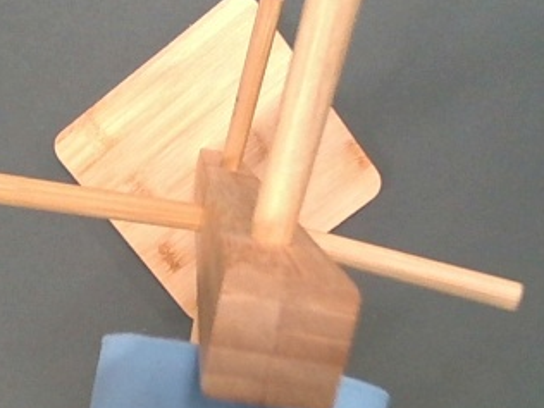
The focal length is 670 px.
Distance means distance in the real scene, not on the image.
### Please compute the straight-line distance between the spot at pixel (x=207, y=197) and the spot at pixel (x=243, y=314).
0.123 meters

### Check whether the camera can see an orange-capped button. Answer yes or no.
no

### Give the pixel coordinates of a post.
(x=274, y=310)

